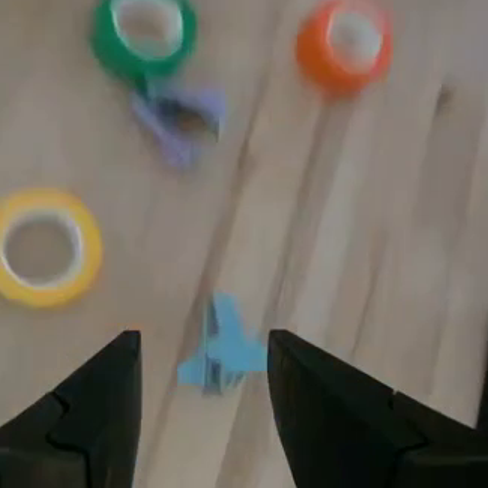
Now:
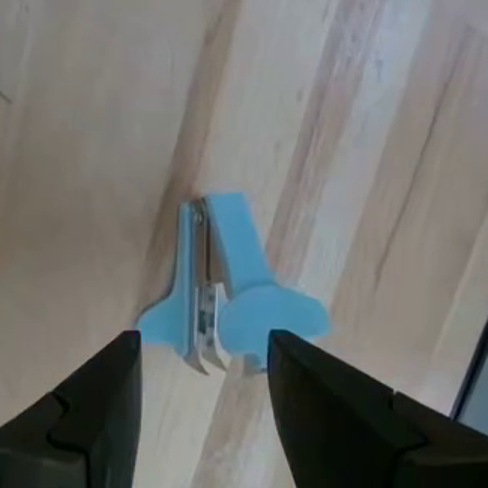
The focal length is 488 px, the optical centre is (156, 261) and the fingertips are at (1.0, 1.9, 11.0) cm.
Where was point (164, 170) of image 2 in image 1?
[195, 287]
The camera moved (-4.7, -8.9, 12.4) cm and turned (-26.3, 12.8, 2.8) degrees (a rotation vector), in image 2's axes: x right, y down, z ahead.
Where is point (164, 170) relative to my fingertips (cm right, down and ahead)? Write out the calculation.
In image 1: (195, 287)
Lens distortion: small
With the camera's turn undone = (195, 287) rotated by (26.3, -12.8, -2.8) degrees = (77, 50)
Shift in y = 50 - 170 = -120 px
Pixels from centre = 50 - 261 = -211 px
Depth = (focal length * move down - pixels from centre * move ahead) / shift = (488 * (-8.9) - (-211) * 12.4) / (-120) = (-4343.2 - (-2616.4)) / (-120) = -1726.8 / (-120) = 14.4 cm
Right of the camera = (x - centre x) * depth / focal length = (164 - 156) * 14.4 / 488 = 0.2 cm
Down from the camera = (y - centre y) * depth / focal length = (170 - 261) * 14.4 / 488 = -2.7 cm
From the fingertips = (right, down, depth) - fingertips = (0.2, -2.7, 14.4) - (1.0, 1.9, 11.0) = (-0.8, -4.6, 3.4) cm
Between the fingers? no
